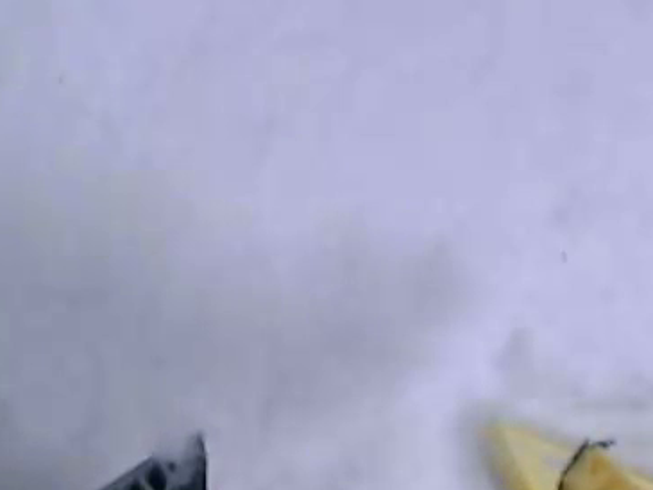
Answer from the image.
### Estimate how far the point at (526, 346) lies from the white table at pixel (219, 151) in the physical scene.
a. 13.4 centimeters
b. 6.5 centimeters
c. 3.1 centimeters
b. 6.5 centimeters

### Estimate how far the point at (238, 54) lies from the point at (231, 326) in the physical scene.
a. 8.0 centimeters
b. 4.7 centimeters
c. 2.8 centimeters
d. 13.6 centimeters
b. 4.7 centimeters

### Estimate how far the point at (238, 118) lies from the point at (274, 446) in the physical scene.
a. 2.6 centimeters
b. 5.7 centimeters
b. 5.7 centimeters

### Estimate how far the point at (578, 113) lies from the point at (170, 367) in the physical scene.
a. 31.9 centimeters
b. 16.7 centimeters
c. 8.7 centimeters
c. 8.7 centimeters

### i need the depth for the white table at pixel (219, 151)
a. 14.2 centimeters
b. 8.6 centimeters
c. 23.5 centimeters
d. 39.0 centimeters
a. 14.2 centimeters

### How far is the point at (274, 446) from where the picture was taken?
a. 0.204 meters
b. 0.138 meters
b. 0.138 meters

